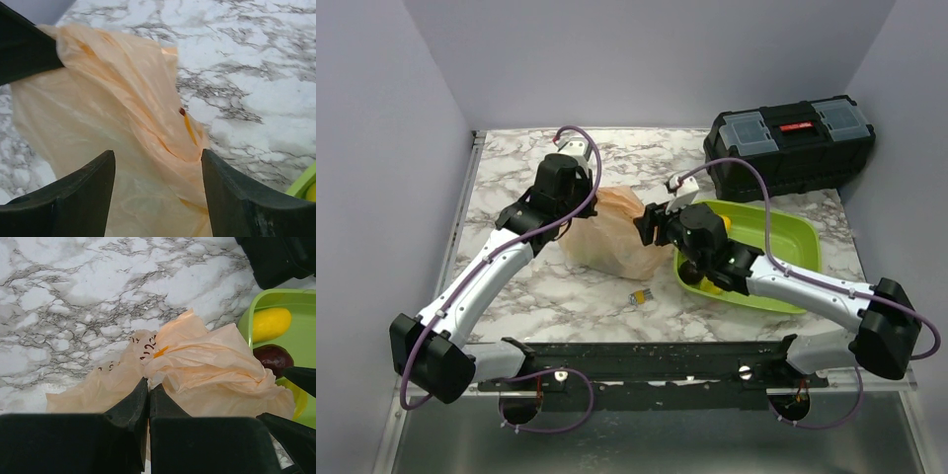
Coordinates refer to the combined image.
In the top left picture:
I want to know how far the spot at (85, 211) is from the camera.
A: 5.1 cm
B: 9.2 cm
B

I want to know how far the spot at (160, 16) is from the camera.
A: 52.5 cm
B: 91.9 cm
A

I want to know how far the spot at (112, 87) is from the camera.
A: 8.6 cm
B: 16.9 cm
B

I want to know how far the spot at (255, 118) is from the camera.
A: 36.5 cm
B: 333.6 cm
C: 159.6 cm
D: 76.4 cm
A

I want to know how far the spot at (89, 135) is from the camera.
A: 18.8 cm
B: 27.5 cm
C: 12.9 cm
A

